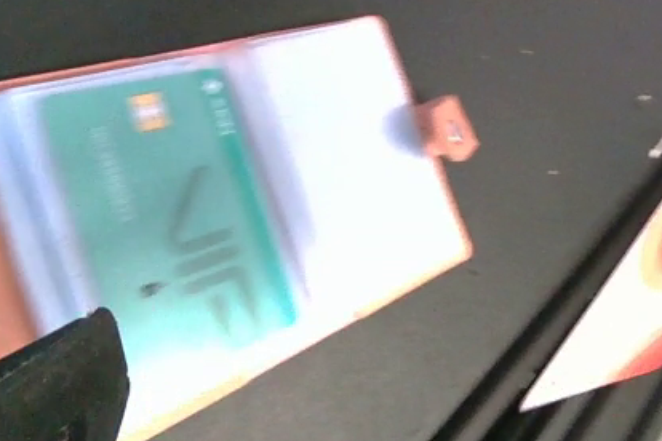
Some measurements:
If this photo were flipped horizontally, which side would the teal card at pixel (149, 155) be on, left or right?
right

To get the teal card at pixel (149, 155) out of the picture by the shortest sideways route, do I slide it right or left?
left

